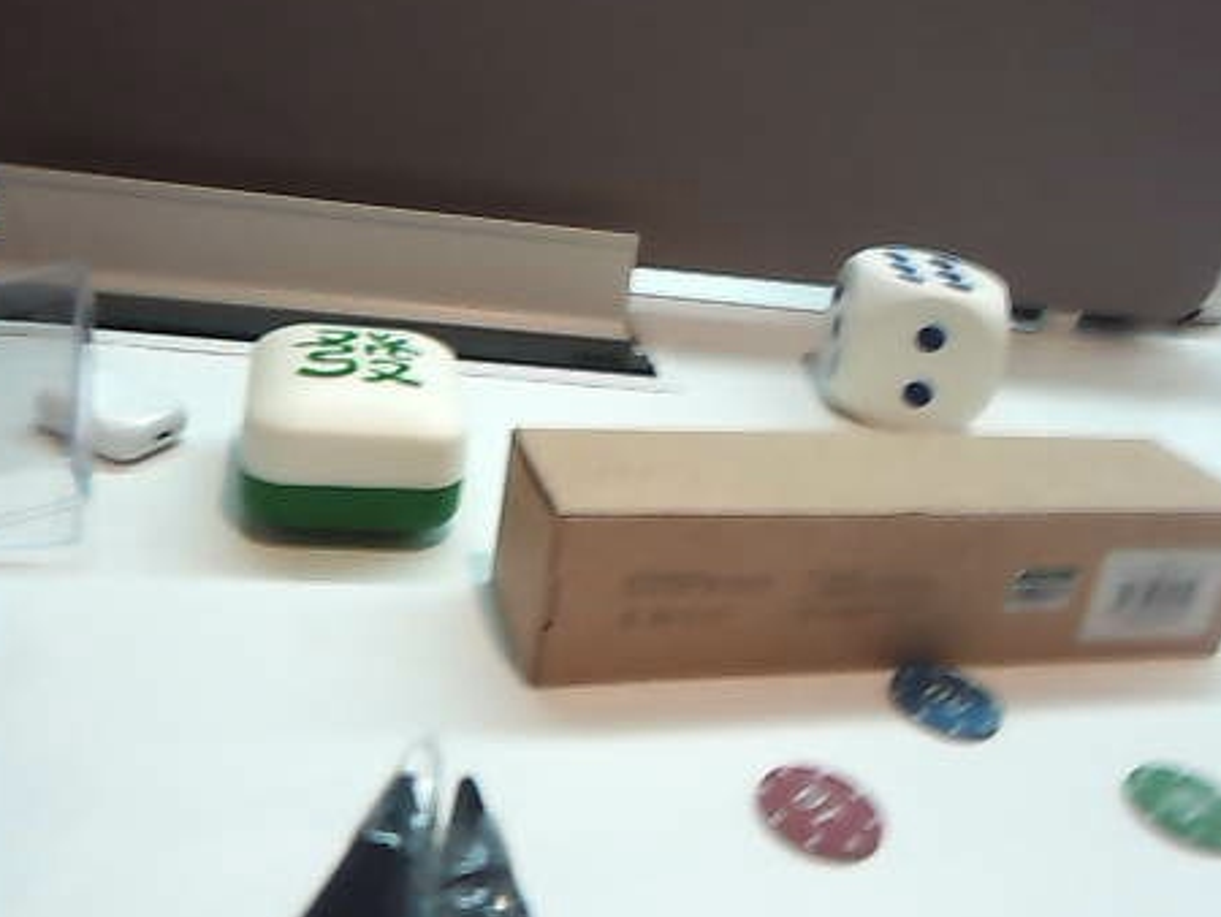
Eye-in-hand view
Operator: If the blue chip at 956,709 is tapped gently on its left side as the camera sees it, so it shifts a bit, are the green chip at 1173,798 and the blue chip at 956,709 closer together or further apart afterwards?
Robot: Closer together
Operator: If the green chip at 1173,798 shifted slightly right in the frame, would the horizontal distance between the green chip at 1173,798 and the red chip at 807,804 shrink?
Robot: No
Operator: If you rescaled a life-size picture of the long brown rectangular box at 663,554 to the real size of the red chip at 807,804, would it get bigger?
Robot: No
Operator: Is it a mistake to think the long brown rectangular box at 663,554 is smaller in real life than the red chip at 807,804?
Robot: Yes
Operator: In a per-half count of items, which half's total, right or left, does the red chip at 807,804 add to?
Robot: Right
